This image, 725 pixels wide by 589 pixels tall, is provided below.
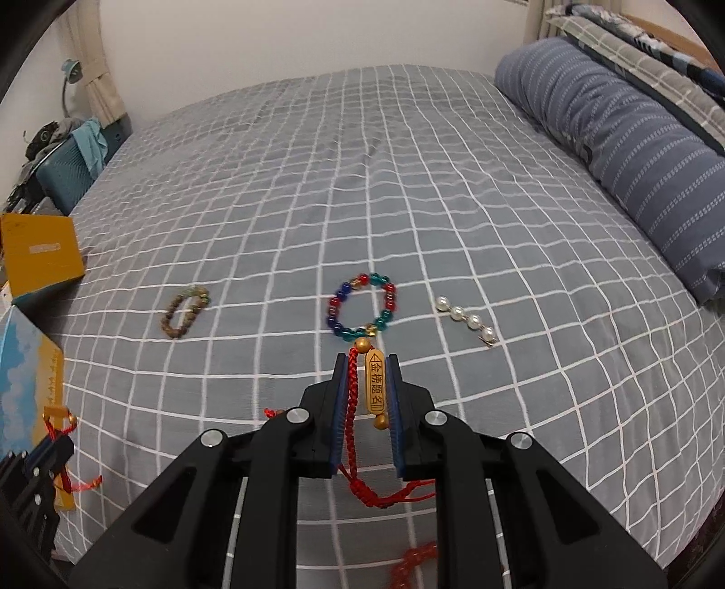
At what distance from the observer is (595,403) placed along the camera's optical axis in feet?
0.54

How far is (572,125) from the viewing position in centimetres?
40.5

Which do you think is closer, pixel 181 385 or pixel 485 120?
pixel 181 385

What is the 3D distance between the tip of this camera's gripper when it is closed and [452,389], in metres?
0.09

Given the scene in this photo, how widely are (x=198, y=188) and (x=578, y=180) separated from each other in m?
0.72

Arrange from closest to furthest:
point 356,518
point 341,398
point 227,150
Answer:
point 341,398 → point 356,518 → point 227,150

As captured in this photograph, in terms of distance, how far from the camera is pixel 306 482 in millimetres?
152

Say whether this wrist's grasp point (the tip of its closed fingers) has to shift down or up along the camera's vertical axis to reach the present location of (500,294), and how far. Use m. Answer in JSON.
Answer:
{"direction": "up", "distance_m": 0.037}

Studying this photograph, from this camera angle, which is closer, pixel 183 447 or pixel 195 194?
pixel 183 447

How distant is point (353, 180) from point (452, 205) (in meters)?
0.15

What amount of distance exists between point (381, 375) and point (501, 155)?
50.3cm

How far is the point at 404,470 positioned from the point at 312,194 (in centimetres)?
36.6

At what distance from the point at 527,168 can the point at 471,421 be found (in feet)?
1.48

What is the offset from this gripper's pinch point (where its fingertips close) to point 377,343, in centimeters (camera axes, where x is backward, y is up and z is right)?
(-8.7, -0.1, 0.5)

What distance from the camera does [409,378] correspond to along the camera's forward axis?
0.20 meters

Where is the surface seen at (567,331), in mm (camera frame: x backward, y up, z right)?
(-208, -34, 180)

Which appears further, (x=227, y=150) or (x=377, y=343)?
(x=227, y=150)

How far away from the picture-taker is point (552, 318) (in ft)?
0.71

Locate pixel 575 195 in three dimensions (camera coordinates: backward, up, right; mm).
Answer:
(-358, 169, 349)

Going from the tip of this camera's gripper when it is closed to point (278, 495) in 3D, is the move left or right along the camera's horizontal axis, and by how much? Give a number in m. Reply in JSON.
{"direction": "left", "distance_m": 0.020}

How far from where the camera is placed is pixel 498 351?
8.04 inches

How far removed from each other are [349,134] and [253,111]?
0.39 meters

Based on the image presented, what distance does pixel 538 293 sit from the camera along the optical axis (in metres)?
0.23

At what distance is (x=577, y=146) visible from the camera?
430mm

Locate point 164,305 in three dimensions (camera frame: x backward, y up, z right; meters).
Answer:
(-0.249, -0.011, -0.228)

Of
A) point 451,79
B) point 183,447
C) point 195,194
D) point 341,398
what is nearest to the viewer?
point 341,398

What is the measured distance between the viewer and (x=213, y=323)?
0.761ft
